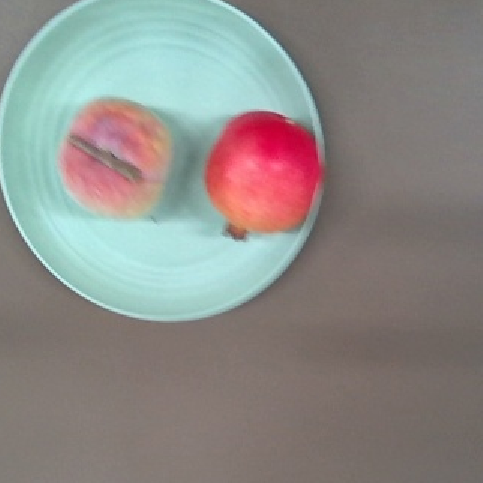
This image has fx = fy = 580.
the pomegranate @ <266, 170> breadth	77 mm
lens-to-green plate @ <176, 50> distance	396 mm
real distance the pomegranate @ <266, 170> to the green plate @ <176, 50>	115 mm
